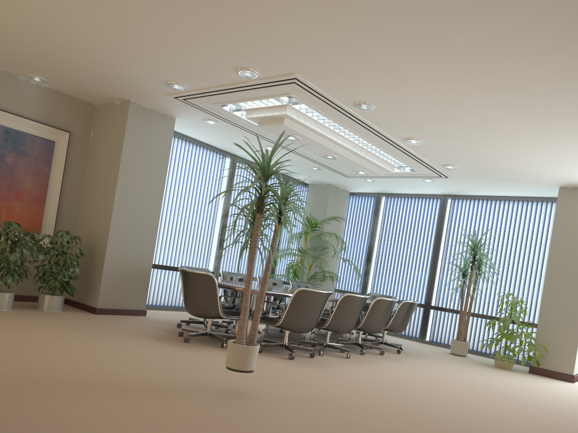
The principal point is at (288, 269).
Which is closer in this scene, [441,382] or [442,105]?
[442,105]

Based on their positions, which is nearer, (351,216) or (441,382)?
(441,382)

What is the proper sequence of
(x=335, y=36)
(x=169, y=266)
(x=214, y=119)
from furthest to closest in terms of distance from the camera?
(x=169, y=266) → (x=214, y=119) → (x=335, y=36)

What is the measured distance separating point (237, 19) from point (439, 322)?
7516mm

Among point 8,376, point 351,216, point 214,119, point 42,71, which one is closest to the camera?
point 8,376

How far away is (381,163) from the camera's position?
8.10 m

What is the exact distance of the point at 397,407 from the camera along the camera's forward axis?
4289 mm

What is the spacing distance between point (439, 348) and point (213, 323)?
4806 mm

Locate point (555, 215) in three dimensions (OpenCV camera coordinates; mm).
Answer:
(4283, -875, 8010)

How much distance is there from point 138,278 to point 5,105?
287 centimetres

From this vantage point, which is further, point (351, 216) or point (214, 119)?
point (351, 216)

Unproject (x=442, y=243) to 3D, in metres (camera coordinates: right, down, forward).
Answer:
(3.13, -0.53, 10.12)

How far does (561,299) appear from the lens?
7826mm

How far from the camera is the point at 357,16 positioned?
3.84m

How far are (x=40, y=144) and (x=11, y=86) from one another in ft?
2.59

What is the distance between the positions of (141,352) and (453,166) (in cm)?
548

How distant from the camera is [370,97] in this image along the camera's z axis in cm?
546

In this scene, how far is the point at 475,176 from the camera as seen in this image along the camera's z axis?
823 cm

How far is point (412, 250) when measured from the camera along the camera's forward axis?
10508mm

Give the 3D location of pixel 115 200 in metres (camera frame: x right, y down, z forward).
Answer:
(-2.42, -0.97, 6.96)

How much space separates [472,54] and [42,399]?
13.6 feet

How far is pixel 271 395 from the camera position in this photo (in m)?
4.02

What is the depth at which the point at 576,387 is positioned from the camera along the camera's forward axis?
7202 mm
